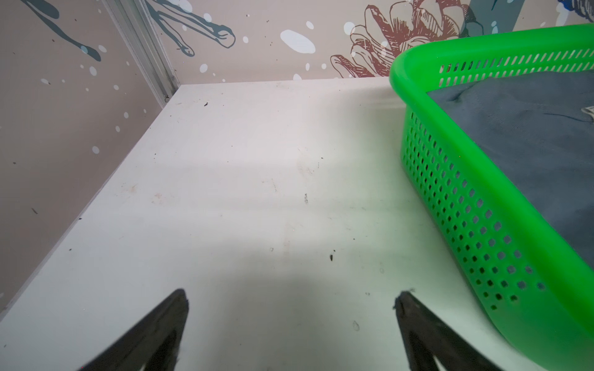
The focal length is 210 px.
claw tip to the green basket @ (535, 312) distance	12 cm.
